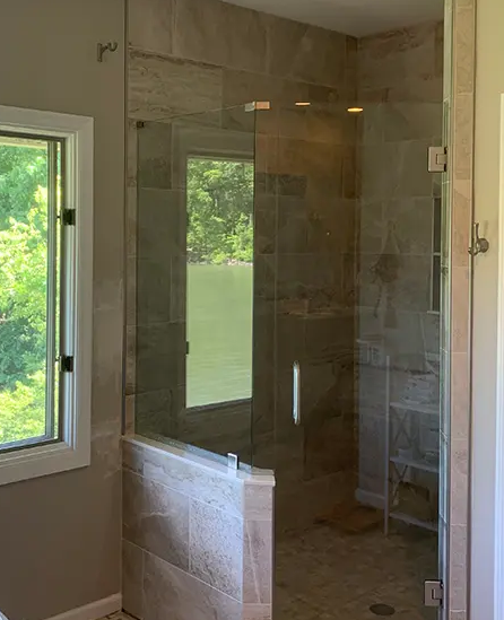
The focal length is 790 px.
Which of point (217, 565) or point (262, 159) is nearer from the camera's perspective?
point (217, 565)

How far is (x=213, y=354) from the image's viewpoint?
144 inches

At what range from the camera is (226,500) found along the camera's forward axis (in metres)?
3.03

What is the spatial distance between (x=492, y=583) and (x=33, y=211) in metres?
2.27

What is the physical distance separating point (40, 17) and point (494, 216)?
1.92 m

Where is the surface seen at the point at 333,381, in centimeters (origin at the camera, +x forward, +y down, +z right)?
(430, 39, 44)

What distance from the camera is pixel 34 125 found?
10.2 feet

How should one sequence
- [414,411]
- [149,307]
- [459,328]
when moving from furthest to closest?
[414,411]
[149,307]
[459,328]

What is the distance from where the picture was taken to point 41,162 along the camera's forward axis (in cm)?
325

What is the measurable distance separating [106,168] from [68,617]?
6.38 ft

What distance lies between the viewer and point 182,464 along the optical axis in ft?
10.6

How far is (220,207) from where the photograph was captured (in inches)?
141

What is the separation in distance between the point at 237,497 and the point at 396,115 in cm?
221

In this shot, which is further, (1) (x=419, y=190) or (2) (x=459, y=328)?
(1) (x=419, y=190)

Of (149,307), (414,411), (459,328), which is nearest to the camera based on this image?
(459,328)

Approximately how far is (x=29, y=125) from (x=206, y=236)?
0.92 m

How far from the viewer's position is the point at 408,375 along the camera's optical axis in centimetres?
425

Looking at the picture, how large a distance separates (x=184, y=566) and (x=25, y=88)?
2.04 metres

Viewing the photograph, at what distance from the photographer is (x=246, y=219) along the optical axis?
3671 mm

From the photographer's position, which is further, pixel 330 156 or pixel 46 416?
pixel 330 156

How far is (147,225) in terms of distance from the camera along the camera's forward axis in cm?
353

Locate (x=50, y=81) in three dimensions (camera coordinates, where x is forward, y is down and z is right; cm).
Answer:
(316, -93, -82)

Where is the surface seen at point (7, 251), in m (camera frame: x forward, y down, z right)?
(3.16, -0.24, -1.00)
